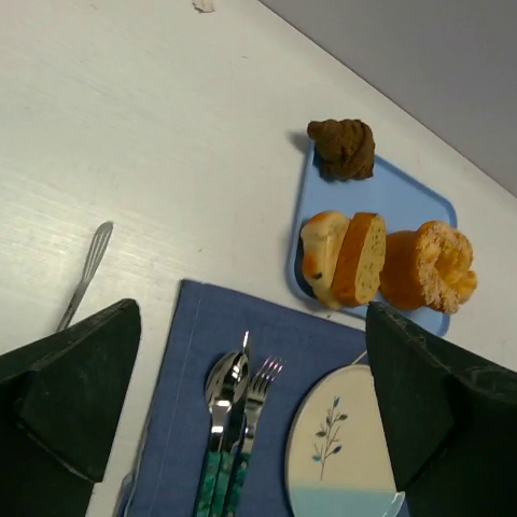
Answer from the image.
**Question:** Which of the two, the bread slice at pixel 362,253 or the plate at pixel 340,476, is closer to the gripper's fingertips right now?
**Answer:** the bread slice

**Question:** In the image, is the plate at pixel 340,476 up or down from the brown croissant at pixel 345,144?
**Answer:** down

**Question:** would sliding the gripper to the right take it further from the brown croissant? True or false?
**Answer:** false

